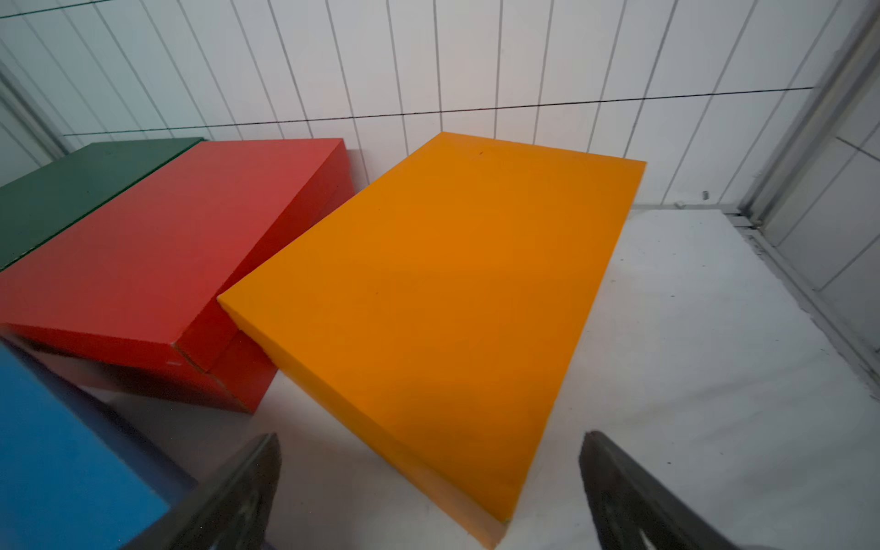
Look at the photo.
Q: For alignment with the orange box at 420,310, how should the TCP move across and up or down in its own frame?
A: 0.4 in to the left; 1.2 in down
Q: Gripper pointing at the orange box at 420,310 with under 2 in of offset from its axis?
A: yes
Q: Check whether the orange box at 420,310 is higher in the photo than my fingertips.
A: yes
